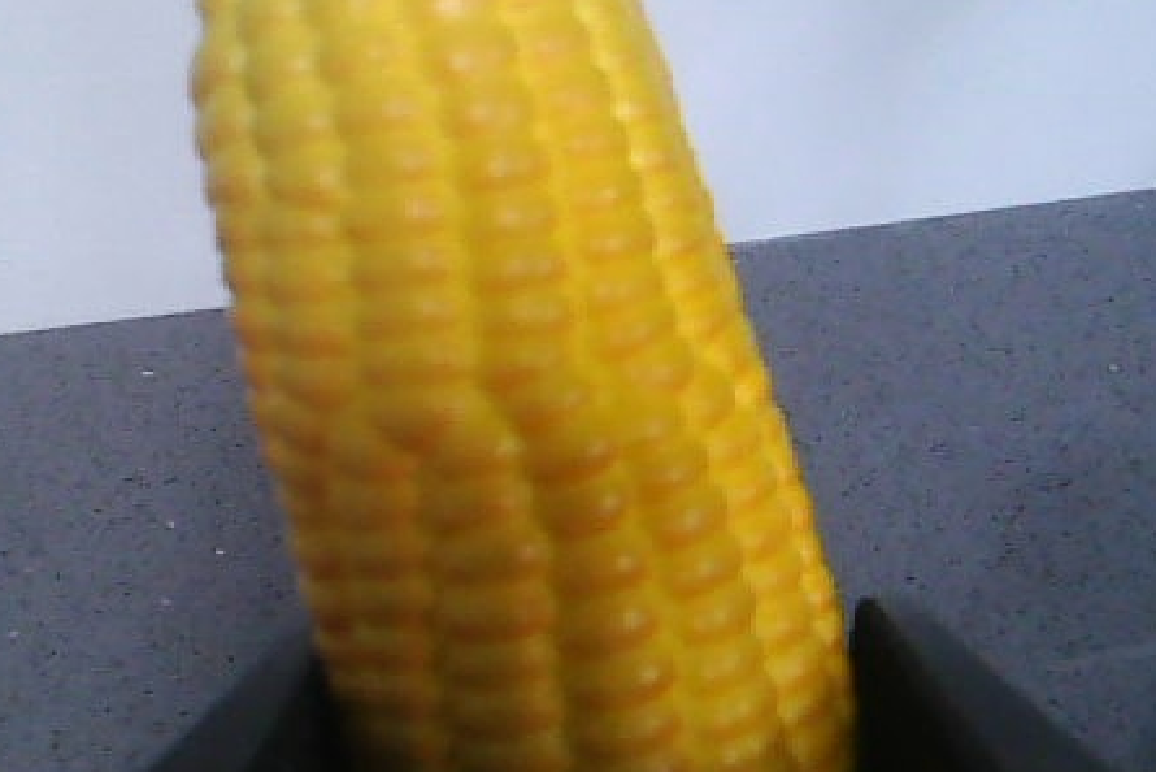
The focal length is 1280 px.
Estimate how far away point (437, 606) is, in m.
0.094
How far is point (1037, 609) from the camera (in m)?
0.517
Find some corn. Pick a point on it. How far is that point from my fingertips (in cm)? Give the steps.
Where the fingertips would meet: pixel (601, 695), depth ≈ 12.0 cm
Corn: pixel (570, 588), depth ≈ 9.3 cm
Ahead = object depth − fingertip depth = 9.3 − 12.0 = -2.7 cm
Right of the fingertips ≈ -0.2 cm
Down from the fingertips ≈ -1.5 cm
Total distance = √(ahead² + right² + down²) = √((-2.7)² + (-0.2)² + (-1.5)²) = 3.1 cm
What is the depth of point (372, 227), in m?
0.089
